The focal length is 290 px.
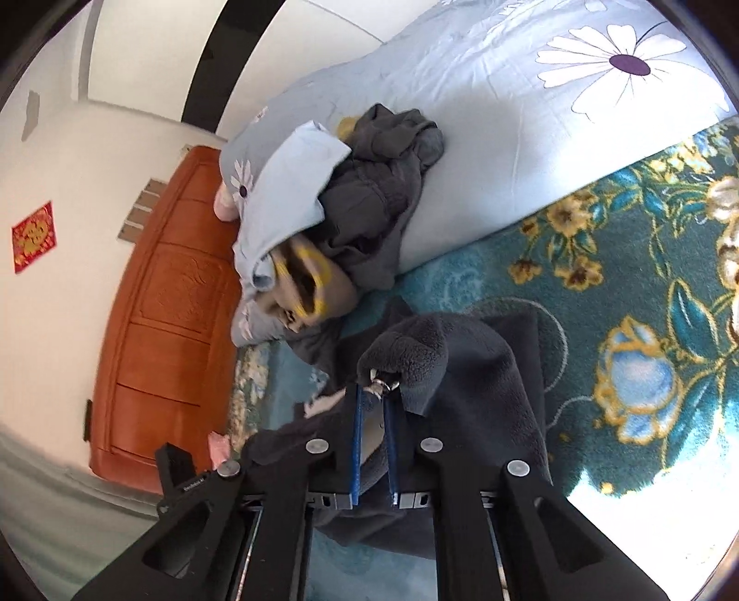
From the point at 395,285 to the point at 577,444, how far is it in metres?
0.249

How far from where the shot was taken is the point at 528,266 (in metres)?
0.198

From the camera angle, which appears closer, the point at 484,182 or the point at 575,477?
the point at 575,477

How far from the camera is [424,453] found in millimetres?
74

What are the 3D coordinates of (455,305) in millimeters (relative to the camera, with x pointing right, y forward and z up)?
(79, 250, 11)

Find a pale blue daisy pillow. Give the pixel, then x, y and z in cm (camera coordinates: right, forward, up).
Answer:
(531, 120), at (14.2, 17.2, 17.2)

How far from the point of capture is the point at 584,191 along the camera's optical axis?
160mm

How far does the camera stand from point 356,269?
31.7 cm

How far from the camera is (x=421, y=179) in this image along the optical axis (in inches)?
10.97

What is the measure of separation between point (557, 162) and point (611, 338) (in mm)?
140

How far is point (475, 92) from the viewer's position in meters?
0.225

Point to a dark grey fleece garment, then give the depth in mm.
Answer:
(481, 365), 151 mm

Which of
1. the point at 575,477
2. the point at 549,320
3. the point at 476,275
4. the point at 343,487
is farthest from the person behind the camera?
the point at 476,275

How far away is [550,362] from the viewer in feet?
0.542

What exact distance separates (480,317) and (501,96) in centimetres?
22.9

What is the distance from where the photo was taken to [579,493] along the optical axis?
0.388 ft

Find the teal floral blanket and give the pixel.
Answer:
[624,287]

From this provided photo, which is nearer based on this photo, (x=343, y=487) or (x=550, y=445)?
(x=343, y=487)

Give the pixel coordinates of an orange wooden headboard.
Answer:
(157,333)

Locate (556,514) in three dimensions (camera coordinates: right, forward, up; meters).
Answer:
(0.046, 0.046, -0.049)

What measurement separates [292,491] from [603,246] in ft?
0.737
